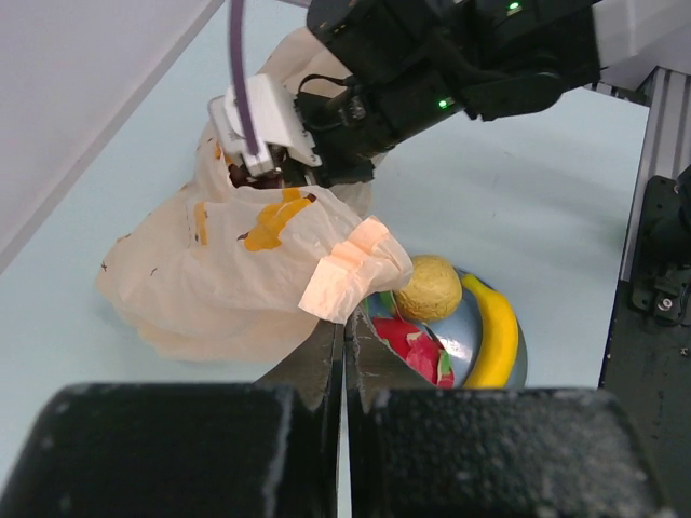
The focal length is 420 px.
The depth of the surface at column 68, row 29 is 51.5 centimeters.
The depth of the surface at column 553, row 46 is 23.4 centimeters.
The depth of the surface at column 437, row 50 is 25.0 centimeters.
